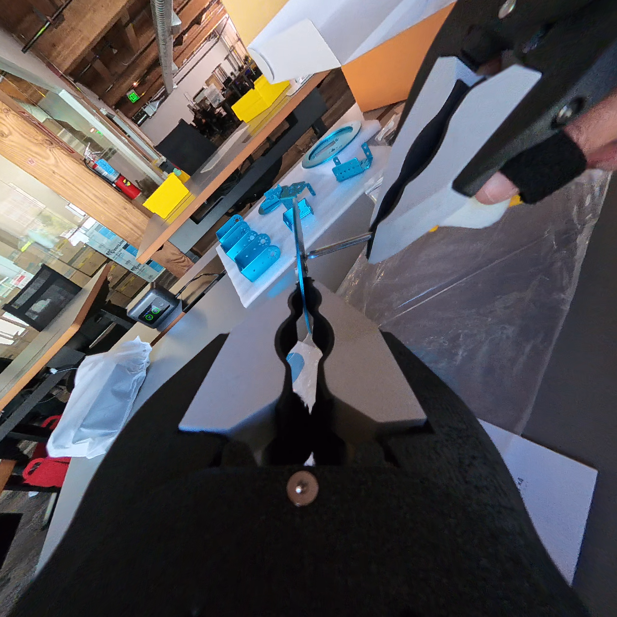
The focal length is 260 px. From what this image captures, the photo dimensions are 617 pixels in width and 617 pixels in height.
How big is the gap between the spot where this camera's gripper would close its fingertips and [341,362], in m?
0.08

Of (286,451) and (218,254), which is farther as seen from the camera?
(218,254)

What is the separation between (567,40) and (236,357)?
5.69 inches

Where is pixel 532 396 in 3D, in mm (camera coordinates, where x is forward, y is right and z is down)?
(140, 121, 47)

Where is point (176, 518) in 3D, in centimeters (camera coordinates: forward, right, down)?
(4.6, -2.3, 3.7)

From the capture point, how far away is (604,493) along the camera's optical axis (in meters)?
0.11

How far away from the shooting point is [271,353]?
8.6 cm

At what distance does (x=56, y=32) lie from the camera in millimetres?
4573

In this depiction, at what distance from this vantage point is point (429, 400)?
0.07 m

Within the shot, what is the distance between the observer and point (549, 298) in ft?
0.53

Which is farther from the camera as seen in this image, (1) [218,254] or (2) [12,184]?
(2) [12,184]

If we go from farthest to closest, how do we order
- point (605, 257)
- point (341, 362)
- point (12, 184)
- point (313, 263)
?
point (12, 184)
point (313, 263)
point (605, 257)
point (341, 362)

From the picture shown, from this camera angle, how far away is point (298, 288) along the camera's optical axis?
0.408ft

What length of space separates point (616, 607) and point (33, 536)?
3113mm

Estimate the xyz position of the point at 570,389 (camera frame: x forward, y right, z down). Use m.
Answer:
(0.133, 0.135, 0.042)

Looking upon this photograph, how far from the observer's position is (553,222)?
18.4 cm

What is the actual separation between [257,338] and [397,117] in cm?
43.7

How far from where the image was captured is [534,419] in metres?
0.13

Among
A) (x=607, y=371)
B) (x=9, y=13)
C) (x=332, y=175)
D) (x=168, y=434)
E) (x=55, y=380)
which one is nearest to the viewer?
(x=168, y=434)

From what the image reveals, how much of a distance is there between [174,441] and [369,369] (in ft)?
0.18

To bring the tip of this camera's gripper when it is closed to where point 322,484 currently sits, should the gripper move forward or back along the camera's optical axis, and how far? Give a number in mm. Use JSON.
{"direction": "back", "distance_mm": 102}

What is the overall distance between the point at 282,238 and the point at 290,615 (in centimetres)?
40.6

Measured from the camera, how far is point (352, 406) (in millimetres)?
69

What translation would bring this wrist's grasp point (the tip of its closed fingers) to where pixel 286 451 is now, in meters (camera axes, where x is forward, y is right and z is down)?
(0.060, -0.018, 0.132)

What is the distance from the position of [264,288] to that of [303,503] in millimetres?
327

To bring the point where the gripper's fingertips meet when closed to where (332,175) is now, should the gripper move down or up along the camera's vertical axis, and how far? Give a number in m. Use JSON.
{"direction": "up", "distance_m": 0.207}

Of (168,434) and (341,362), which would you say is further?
(341,362)
